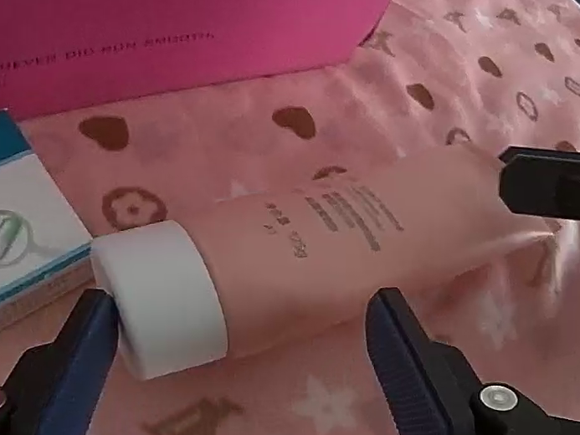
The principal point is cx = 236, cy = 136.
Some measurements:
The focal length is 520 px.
Write the position of the pink tube relative to the camera as x, y, z, in inches, using the axes x right, y down, z forward. (0.0, 1.0, 4.6)
